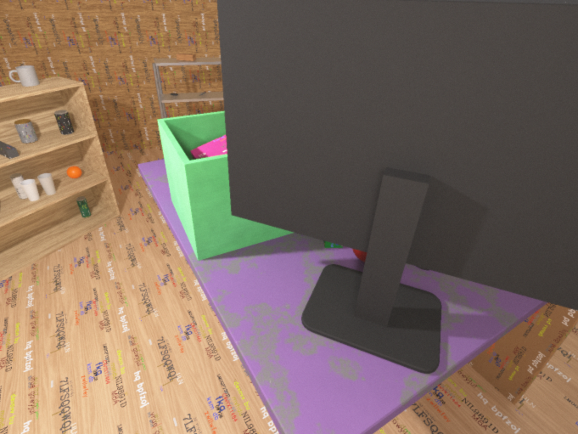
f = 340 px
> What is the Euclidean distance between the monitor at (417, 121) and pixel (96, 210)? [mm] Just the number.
2280
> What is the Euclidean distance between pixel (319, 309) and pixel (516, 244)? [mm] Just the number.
308
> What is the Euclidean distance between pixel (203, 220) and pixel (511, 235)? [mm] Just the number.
497
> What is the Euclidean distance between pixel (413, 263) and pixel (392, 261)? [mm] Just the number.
43
